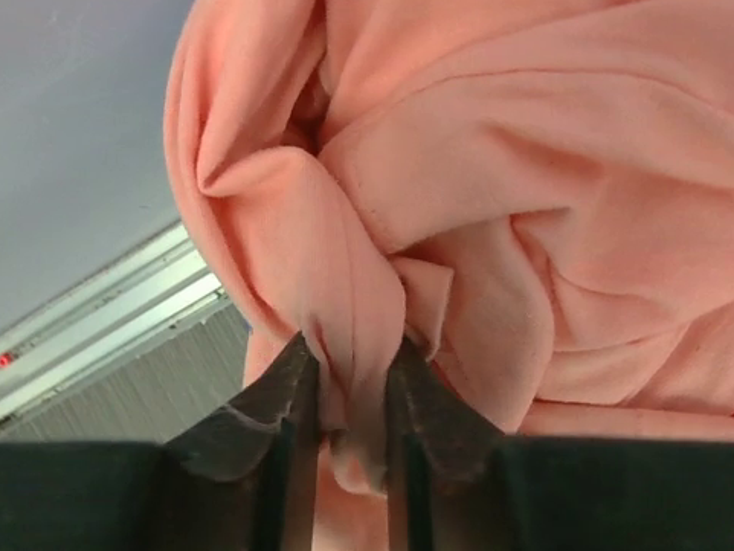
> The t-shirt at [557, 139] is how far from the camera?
4.4 in
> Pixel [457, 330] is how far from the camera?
5.2 in
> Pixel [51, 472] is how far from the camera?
1.3 in
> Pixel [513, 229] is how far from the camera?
4.8 in
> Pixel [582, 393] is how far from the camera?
5.4 in
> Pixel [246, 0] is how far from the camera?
4.7 in
